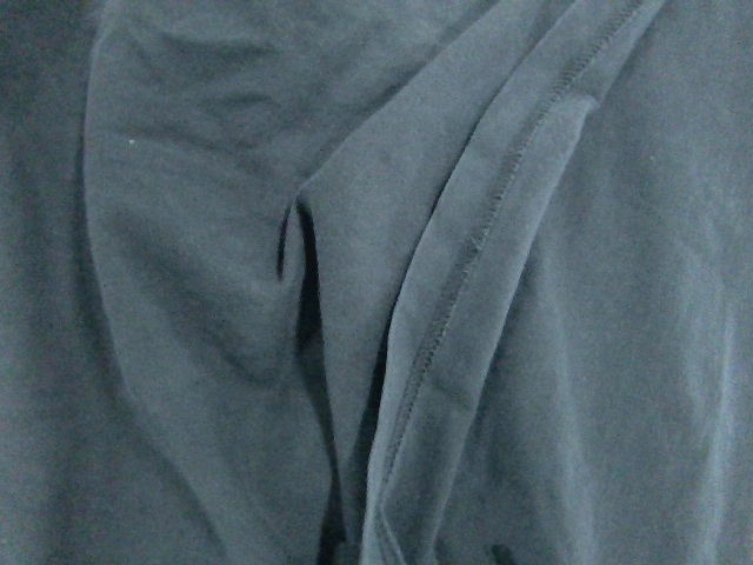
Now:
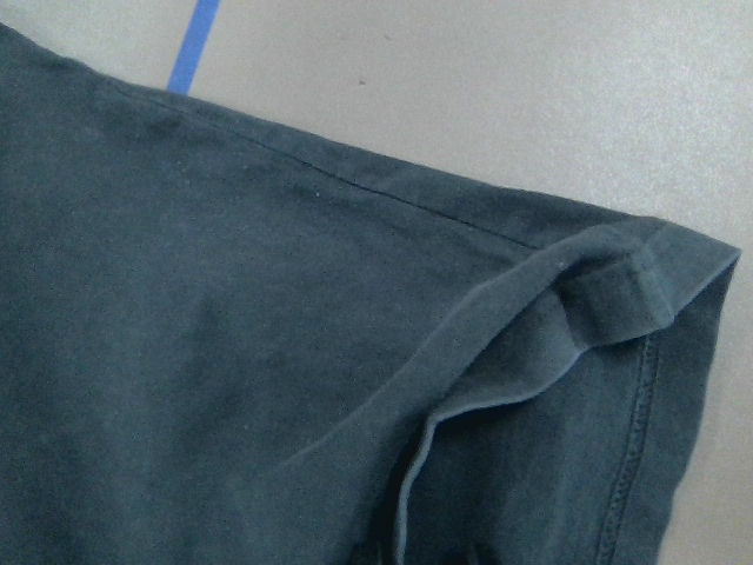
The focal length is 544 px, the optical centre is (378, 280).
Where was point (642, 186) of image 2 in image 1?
out of view
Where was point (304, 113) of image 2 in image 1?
out of view
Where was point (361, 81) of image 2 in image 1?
out of view
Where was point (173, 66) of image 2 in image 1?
out of view
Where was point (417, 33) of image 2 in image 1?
out of view
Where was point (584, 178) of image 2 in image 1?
out of view
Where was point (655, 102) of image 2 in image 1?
out of view
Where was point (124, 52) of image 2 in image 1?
out of view
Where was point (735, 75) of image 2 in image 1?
out of view
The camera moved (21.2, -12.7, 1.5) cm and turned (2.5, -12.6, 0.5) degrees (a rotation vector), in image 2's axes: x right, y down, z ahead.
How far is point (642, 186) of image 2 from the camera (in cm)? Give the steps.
In image 1: out of view, so can't triangulate
Depth by eye ≈ 18.6 cm
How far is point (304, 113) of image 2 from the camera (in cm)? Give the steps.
In image 1: out of view, so can't triangulate
Depth by eye ≈ 20.8 cm
